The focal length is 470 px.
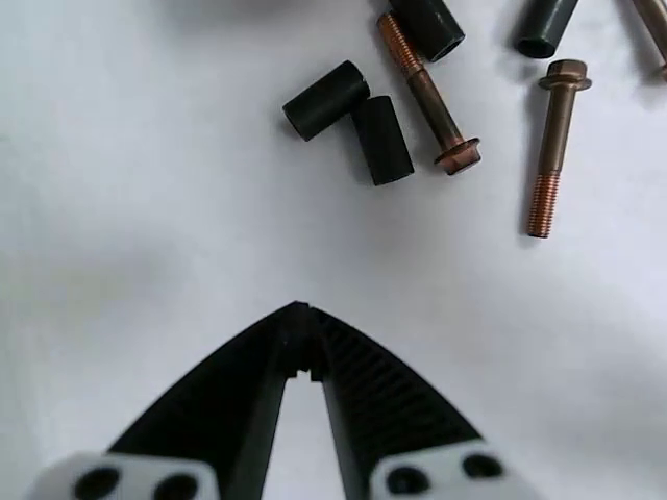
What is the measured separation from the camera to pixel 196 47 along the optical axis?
8.08 inches

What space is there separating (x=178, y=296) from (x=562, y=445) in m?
0.180

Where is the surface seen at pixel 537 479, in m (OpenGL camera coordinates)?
(0.089, -0.101, -0.207)

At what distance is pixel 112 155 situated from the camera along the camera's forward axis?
8.07 inches

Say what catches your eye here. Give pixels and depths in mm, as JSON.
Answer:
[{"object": "table", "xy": [157, 228], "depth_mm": 205}]

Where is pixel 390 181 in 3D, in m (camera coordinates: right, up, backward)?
(0.024, 0.030, -0.202)

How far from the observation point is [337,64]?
0.676 feet

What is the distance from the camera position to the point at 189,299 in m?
0.206

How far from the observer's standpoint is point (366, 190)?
20.7 cm

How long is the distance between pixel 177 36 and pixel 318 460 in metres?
0.194

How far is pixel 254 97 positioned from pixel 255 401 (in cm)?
14.8

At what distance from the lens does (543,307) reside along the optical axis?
8.16 inches

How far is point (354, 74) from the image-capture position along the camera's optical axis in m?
0.193

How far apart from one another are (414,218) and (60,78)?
0.541 feet

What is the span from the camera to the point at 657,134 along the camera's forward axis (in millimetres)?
208
